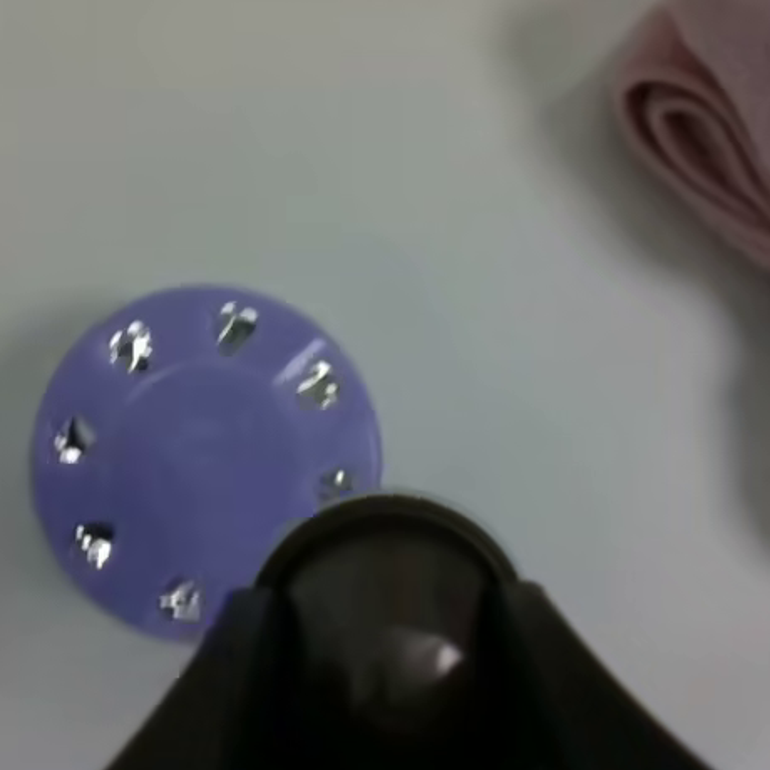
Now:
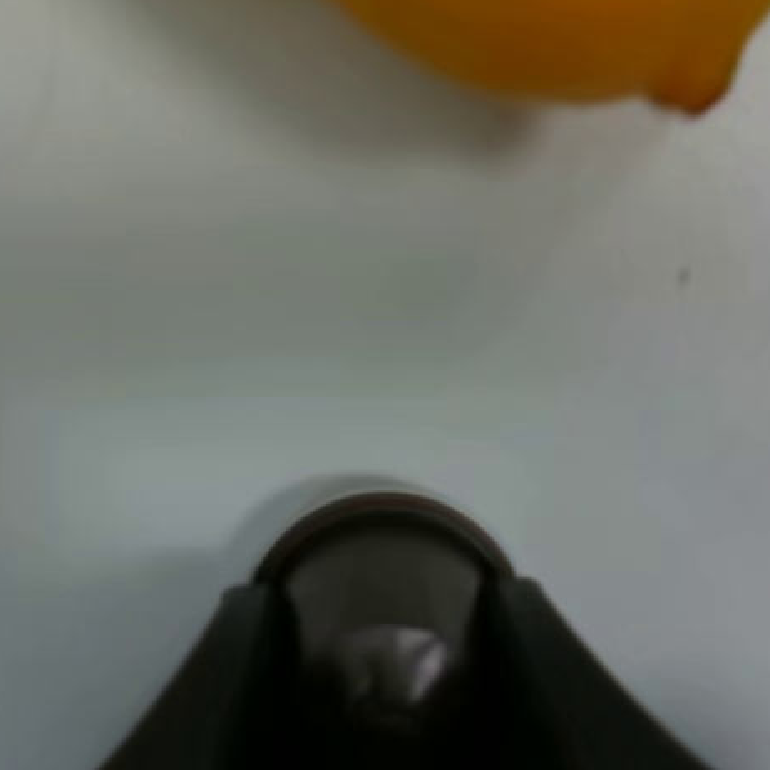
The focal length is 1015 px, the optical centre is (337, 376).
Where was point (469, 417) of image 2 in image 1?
[325, 32]
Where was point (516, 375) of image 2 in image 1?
[350, 18]
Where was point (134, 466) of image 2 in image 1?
[164, 21]
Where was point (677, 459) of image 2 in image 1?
[409, 69]
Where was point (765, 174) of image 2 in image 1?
out of view
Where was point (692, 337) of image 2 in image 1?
[425, 17]
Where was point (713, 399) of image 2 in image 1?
[429, 45]
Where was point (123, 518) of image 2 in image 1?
[152, 45]
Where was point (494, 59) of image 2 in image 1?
out of view
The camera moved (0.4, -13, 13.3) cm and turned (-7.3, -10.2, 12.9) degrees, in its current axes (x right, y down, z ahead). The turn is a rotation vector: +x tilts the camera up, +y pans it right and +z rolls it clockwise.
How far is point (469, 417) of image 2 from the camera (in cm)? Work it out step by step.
Same point in image 1: (325, 32)
Lens distortion: small
Corrected for the turn = (325, 32) rotated by (7.3, 10.2, -12.9) degrees = (413, -130)
Parallax in y = -130 − 417 = -547 px
Pixels from centre = -130 − 376 = -506 px
Depth = (focal length × move down − pixels from centre × move ahead) ÷ parallax = (1015 × (-13) − (-506) × 13.3) ÷ (-547) = (-13195 − (-6729.8)) ÷ (-547) = -6465.2 ÷ (-547) = 11.8 cm
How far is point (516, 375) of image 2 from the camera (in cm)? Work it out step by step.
Same point in image 1: (350, 18)
Lens distortion: small
Corrected for the turn = (350, 18) rotated by (7.3, 10.2, -12.9) degrees = (436, -154)
Parallax in y = -154 − 375 = -529 px
Pixels from centre = -154 − 376 = -530 px
Depth = (focal length × move down − pixels from centre × move ahead) ÷ parallax = (1015 × (-13) − (-530) × 13.3) ÷ (-529) = (-13195 − (-7049)) ÷ (-529) = -6146 ÷ (-529) = 11.6 cm
